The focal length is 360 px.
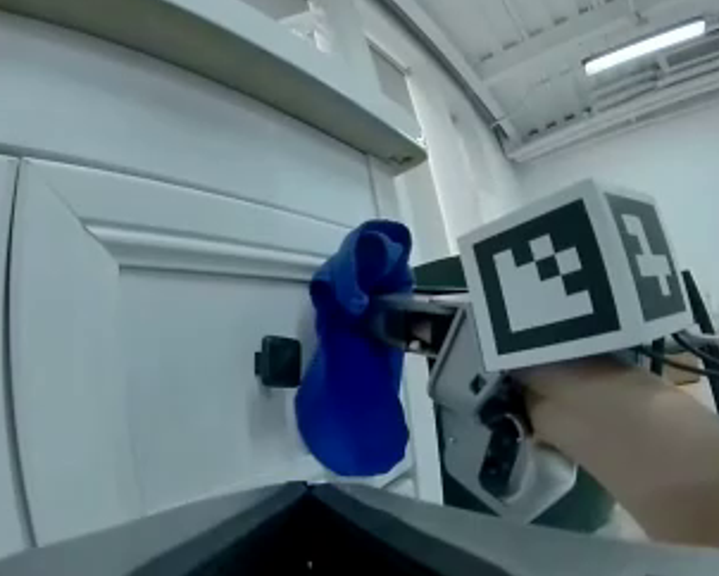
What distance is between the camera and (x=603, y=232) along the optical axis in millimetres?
120

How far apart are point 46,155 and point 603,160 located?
15.289ft

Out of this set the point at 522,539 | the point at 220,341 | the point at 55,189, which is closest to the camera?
the point at 522,539

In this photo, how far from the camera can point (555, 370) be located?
0.150 meters

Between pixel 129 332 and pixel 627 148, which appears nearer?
pixel 129 332

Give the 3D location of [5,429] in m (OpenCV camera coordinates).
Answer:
(-0.143, 0.057, 0.099)

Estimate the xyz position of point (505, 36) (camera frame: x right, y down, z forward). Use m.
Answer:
(1.304, -2.168, 2.755)

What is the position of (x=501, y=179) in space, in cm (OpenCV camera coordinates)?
(131.7, -100.6, 324.8)

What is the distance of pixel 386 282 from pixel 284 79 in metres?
0.170

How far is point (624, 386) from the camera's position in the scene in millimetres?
131

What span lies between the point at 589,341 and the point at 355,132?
28.2cm

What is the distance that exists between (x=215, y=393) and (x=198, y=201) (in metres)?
0.113

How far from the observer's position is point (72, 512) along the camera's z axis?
0.109 metres

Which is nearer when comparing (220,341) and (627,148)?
(220,341)

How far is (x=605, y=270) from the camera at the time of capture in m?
0.119

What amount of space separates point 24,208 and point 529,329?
0.222 meters

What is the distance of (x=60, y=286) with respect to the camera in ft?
0.422

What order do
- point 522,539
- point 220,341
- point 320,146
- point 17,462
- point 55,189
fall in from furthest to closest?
point 320,146 > point 220,341 > point 55,189 > point 17,462 > point 522,539

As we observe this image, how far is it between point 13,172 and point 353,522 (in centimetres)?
19.8

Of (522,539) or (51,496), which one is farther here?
(51,496)

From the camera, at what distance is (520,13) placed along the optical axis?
8.180 feet

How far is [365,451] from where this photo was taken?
0.784 ft

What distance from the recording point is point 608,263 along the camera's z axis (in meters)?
0.118
